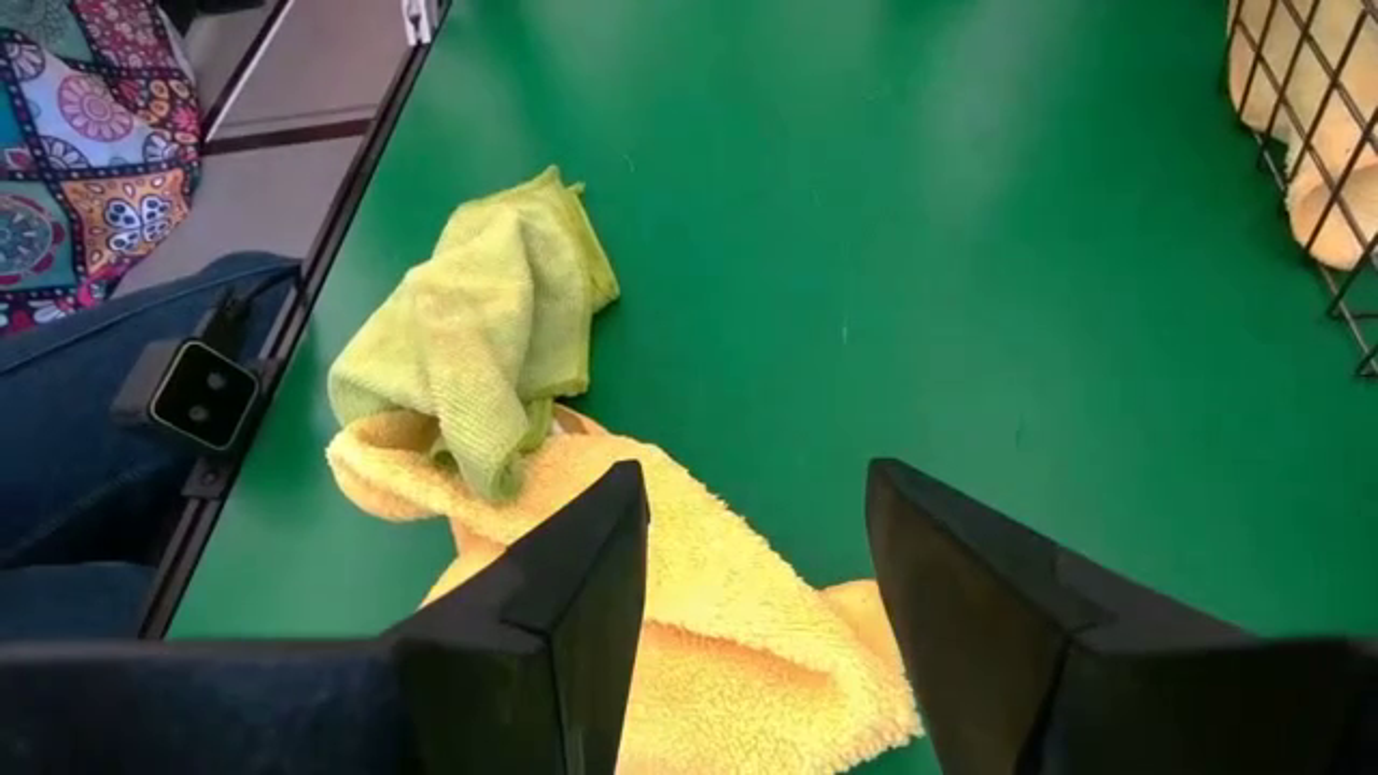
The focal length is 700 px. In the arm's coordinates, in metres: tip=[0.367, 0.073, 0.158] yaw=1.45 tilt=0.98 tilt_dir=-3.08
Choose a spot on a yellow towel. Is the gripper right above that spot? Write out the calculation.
Yellow towel: pixel (767, 677)
Where the gripper would land: (829, 677)
Offset right in the image ≈ -0.018 m
Offset up in the image ≈ 0.002 m
Image right, in the arm's axes = (cos(yaw), sin(yaw)) = (cos(1.45), sin(1.45)) = (0.121, 0.993)
Image up, in the arm's axes = (-sin(yaw), cos(yaw)) = (-0.993, 0.121)
Move = offset right × image right + offset up × image up = -0.018 × (0.121, 0.993) + 0.002 × (-0.993, 0.121) = (-0.004, -0.018) m
Target = tip + move = (0.367, 0.073) + (-0.004, -0.018) = (0.363, 0.055) m
Length of the move = √((-0.004)² + (-0.018)²) = 0.018 m
Lined up (within 0.02 m)? 0.018 < 0.02, so yes
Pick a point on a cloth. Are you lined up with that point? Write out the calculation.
Cloth: pixel (466, 354)
Where the gripper would land: (829, 677)
Offset right in the image ≈ -0.111 m
Offset up in the image ≈ 0.102 m
Image right, in the arm's axes = (cos(yaw), sin(yaw)) = (cos(1.45), sin(1.45)) = (0.121, 0.993)
Image up, in the arm's axes = (-sin(yaw), cos(yaw)) = (-0.993, 0.121)
Move = offset right × image right + offset up × image up = -0.111 × (0.121, 0.993) + 0.102 × (-0.993, 0.121) = (-0.115, -0.098) m
Target = tip + move = (0.367, 0.073) + (-0.115, -0.098) = (0.252, -0.025) m
Length of the move = √((-0.115)² + (-0.098)²) = 0.151 m
Lined up (within 0.02 m)? 0.151 ≥ 0.02, so no
